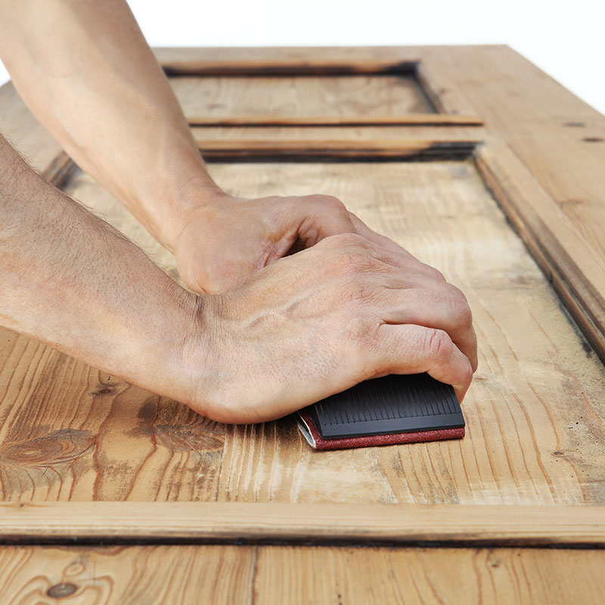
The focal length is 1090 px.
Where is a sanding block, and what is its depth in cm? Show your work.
Position in the image: (384, 414)
Opposite edges: (298, 423), (458, 405)
Apparent size = √((458 − 298)² + (423 − 405)²) = 161 px
Real size ≈ 7.0 cm
Distance = focal length × real size / apparent size = 1090 × 7.0 / 161 = 47.4 cm
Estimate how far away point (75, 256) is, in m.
0.46
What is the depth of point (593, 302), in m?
0.53
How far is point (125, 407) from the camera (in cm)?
48.6
